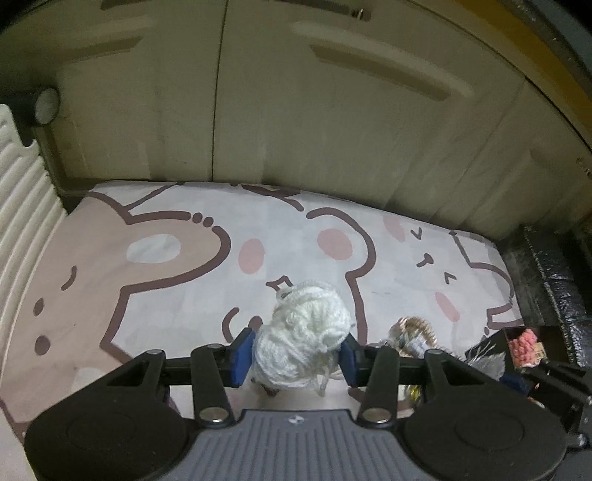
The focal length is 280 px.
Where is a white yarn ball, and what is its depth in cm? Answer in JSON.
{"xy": [295, 349], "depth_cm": 12.4}
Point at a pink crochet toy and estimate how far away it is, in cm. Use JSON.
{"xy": [522, 353], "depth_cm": 23.9}
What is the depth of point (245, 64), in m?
0.22
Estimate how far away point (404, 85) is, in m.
0.24
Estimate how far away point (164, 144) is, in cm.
29.8
